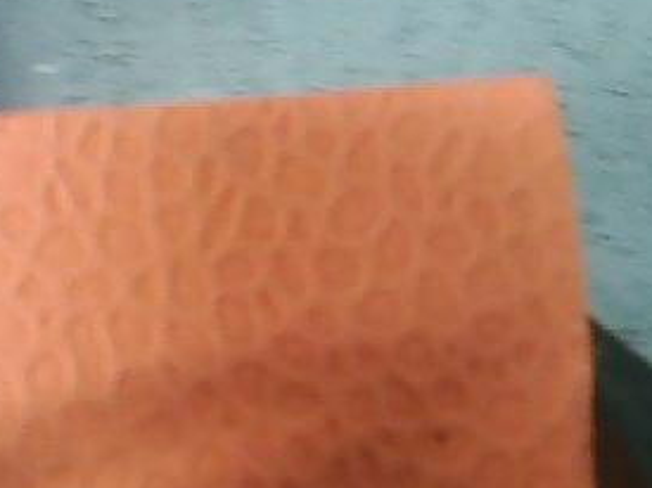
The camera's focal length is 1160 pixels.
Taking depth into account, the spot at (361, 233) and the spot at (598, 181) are 19.1 centimeters apart.
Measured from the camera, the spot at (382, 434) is 9.3 centimeters away.
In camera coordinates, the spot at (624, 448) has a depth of 9.0 centimeters.
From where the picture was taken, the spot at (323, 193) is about 9.3 centimeters away.
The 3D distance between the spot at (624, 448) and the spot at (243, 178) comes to 3.4 centimeters.
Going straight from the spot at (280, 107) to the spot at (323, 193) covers 0.8 centimeters.
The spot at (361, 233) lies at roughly 9.3 centimeters from the camera.
